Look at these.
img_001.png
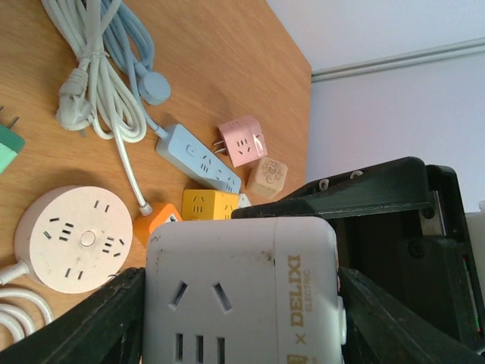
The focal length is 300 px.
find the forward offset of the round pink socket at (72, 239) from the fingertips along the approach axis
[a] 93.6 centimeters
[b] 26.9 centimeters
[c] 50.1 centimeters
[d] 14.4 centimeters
[d]
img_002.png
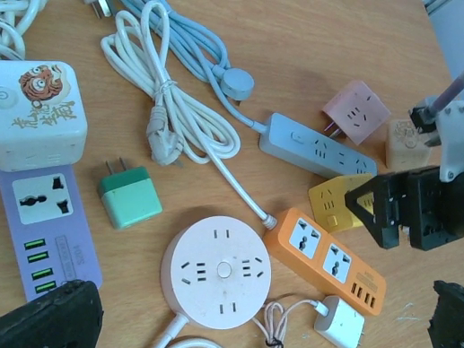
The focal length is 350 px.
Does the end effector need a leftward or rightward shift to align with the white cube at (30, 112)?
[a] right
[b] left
[b]
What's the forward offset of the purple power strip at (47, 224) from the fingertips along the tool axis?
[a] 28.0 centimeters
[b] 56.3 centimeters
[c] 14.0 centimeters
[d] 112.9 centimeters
[c]
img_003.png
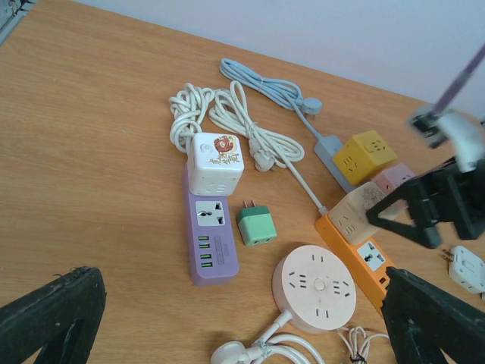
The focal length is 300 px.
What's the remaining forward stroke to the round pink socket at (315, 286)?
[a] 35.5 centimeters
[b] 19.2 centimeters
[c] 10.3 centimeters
[b]
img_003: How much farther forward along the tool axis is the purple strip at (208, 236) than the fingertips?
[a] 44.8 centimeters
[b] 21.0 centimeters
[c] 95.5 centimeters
[b]
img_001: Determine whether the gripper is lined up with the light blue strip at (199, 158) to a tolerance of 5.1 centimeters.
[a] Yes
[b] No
[b]
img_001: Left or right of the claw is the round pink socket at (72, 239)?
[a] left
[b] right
[a]
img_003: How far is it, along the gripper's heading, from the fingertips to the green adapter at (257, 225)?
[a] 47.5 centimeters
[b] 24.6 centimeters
[b]
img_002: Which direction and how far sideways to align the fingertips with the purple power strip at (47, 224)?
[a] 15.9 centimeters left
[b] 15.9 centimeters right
[a]
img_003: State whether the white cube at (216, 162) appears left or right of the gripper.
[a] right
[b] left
[b]
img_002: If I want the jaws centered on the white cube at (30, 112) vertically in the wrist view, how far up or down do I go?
1.4 centimeters up
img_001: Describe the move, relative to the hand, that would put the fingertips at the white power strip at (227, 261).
0.4 centimeters left, 1.7 centimeters up and 0.8 centimeters back
